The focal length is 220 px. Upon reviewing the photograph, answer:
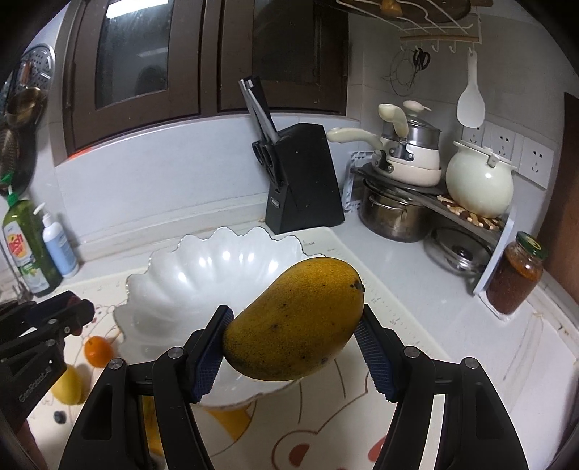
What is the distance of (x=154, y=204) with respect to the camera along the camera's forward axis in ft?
1.38

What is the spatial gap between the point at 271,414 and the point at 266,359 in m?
0.17

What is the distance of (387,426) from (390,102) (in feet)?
2.29

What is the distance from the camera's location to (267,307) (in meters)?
0.10

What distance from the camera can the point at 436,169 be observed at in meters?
0.40

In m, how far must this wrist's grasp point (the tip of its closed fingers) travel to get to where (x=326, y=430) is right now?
0.16

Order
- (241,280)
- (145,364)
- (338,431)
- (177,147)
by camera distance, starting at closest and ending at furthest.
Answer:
(145,364)
(338,431)
(241,280)
(177,147)

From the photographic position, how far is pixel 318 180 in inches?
16.83

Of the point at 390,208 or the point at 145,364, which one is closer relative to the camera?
the point at 145,364

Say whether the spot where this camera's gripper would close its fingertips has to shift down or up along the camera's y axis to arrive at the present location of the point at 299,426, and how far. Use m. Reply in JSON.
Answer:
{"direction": "down", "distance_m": 0.147}

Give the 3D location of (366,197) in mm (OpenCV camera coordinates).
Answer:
(175, -121, 503)

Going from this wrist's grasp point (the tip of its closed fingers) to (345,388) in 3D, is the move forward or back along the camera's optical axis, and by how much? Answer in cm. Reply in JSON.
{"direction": "forward", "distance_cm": 8.5}

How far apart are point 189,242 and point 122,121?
1.160 feet

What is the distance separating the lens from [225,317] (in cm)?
10.1

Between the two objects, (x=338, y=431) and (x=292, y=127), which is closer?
(x=338, y=431)

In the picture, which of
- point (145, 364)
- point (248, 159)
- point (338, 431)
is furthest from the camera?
point (248, 159)

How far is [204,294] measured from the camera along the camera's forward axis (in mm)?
319

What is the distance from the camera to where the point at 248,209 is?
0.51m

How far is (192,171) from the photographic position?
0.42 m

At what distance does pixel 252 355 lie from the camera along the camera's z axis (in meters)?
0.08

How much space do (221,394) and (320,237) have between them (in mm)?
365

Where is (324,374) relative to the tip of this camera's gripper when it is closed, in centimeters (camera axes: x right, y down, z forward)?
(3.6, 11.1, 10.2)

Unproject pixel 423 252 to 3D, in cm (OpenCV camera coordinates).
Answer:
(29.6, 0.9, 44.5)

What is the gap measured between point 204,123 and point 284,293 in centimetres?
43.2

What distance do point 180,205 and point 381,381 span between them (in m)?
0.50

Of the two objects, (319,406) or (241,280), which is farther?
(241,280)

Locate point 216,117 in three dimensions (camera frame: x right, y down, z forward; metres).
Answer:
(-0.171, -0.295, 0.416)
